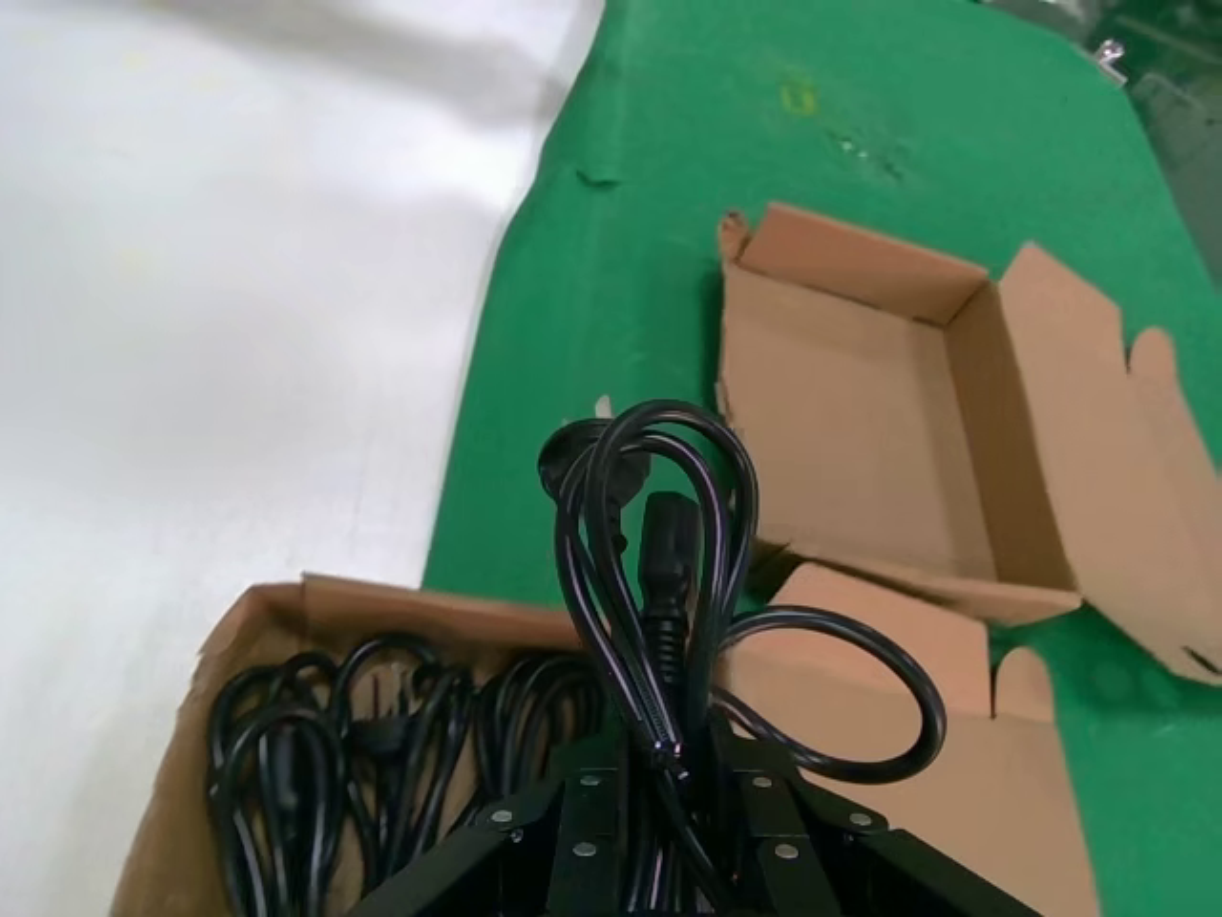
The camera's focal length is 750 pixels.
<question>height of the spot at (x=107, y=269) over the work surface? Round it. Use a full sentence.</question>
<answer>Relative to the work surface, the height of the spot at (x=107, y=269) is 0 centimeters.</answer>
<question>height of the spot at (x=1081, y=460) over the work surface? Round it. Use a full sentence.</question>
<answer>Measured up from the work surface, the spot at (x=1081, y=460) is at 4 centimeters.</answer>
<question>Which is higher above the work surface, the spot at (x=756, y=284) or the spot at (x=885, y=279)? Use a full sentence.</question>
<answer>Of the spot at (x=756, y=284) and the spot at (x=885, y=279), the spot at (x=885, y=279) is higher.</answer>
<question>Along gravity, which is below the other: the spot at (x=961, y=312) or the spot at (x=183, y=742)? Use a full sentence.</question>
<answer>The one that's lower is the spot at (x=961, y=312).</answer>
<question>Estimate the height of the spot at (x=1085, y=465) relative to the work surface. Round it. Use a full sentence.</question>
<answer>Measured up from the work surface, the spot at (x=1085, y=465) is at 4 centimeters.</answer>
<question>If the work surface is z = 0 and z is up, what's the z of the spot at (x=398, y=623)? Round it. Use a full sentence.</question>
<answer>Relative to the work surface, the height of the spot at (x=398, y=623) is 3 centimeters.</answer>
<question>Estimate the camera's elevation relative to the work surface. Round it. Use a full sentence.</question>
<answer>The camera is 36 centimeters above the work surface.</answer>
